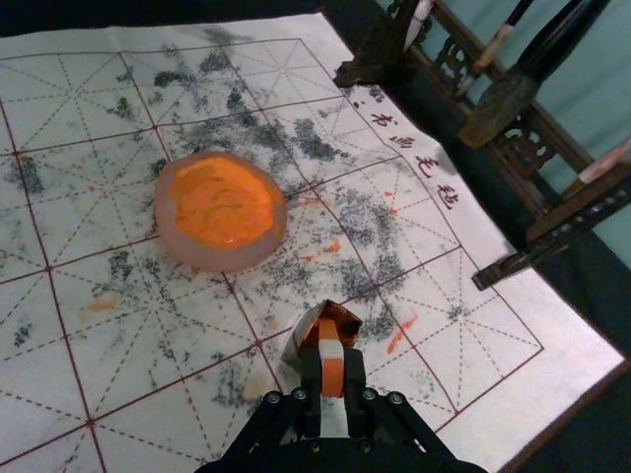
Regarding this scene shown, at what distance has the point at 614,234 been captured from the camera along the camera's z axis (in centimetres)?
37.6

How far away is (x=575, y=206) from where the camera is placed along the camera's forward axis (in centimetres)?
27.5

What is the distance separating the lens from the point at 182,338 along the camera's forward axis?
238mm

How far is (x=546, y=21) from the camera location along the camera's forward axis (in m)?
0.376

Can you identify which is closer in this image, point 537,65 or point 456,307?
point 537,65

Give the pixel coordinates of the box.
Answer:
(297, 341)

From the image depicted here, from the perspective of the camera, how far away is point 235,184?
29.4 centimetres

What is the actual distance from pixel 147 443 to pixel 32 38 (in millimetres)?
349

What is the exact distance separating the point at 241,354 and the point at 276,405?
0.121 meters

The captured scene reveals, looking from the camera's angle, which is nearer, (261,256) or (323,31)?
(261,256)

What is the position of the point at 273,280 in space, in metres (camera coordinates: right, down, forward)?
(-0.028, 0.031, 0.273)

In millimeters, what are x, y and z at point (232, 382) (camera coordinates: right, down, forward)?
(-49, 88, 232)

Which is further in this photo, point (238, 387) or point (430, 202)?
point (430, 202)

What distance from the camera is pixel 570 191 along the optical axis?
27.3 cm

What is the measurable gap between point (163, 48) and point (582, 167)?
1.228 ft

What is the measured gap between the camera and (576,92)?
37.4 cm

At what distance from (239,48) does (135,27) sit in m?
0.102

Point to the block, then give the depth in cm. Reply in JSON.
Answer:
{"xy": [332, 372], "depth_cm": 14.9}

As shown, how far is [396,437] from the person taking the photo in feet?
0.385
